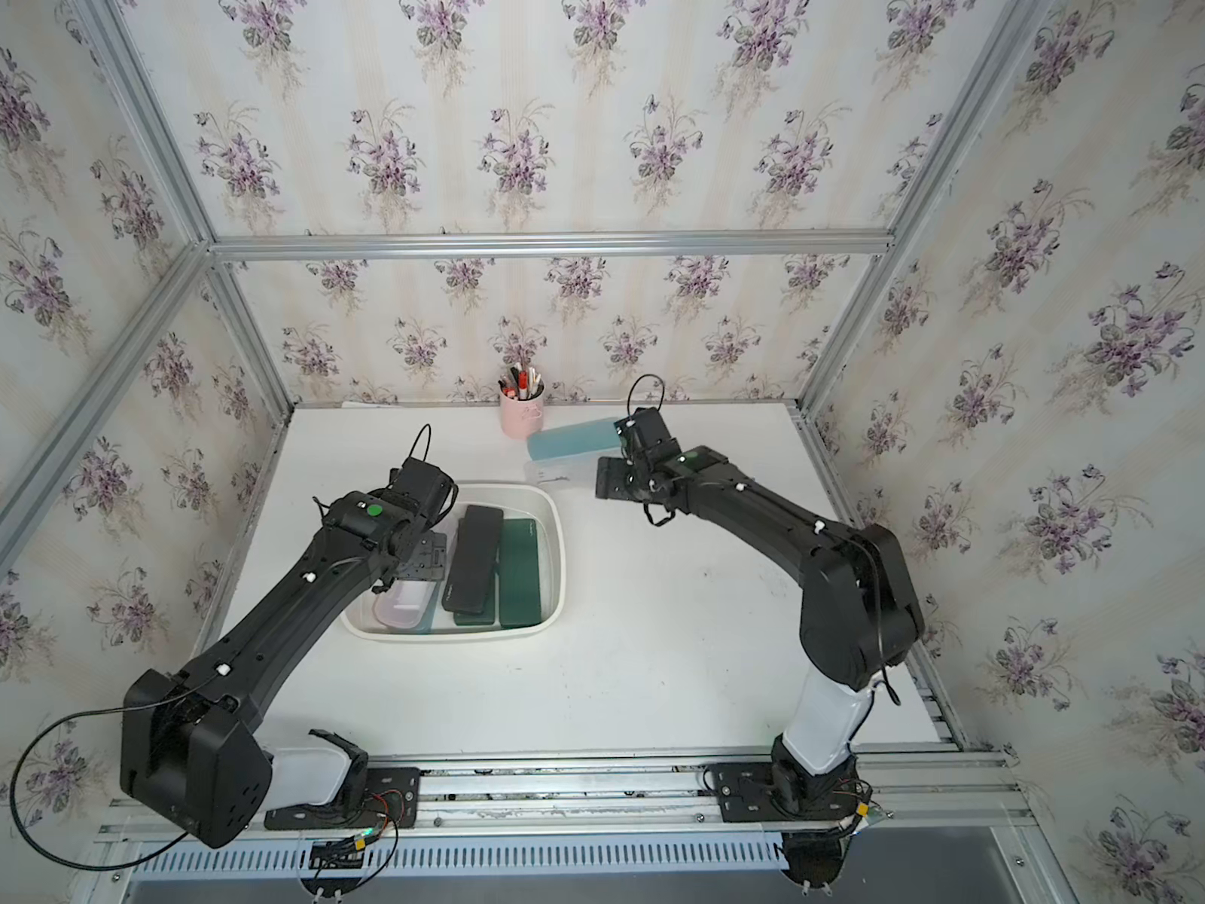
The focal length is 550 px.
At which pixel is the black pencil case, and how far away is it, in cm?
(472, 562), 92.8 cm
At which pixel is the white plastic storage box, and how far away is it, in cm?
(506, 551), 97.4 cm
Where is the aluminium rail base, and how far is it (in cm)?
(483, 817), 73.4 cm
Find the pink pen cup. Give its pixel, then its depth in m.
(520, 418), 1.116 m
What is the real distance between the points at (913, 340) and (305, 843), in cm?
122.7
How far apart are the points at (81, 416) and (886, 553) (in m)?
0.90
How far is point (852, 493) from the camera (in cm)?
113.2
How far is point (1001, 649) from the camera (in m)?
0.79
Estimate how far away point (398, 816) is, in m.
0.72
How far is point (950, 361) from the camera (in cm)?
87.1
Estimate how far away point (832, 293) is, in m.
1.06
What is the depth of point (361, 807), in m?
0.72
